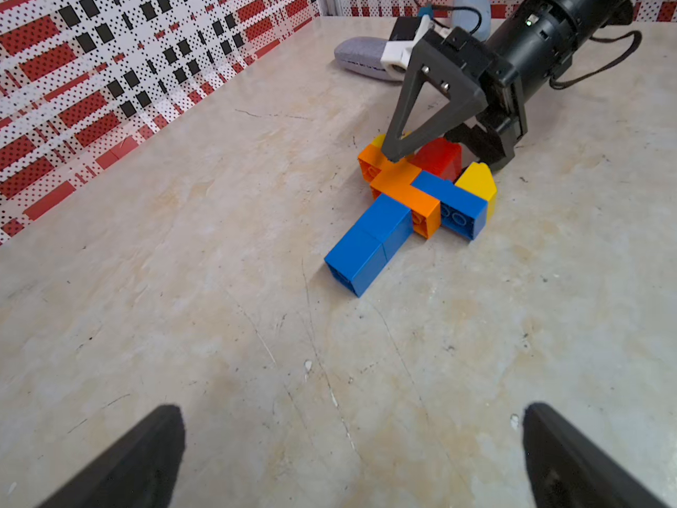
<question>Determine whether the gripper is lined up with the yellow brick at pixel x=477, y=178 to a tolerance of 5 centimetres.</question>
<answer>No</answer>
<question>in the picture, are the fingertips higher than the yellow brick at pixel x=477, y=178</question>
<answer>No</answer>
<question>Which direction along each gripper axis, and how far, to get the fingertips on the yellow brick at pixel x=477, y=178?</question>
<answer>Right by 11.3 centimetres, down by 2.1 centimetres and forward by 23.0 centimetres</answer>
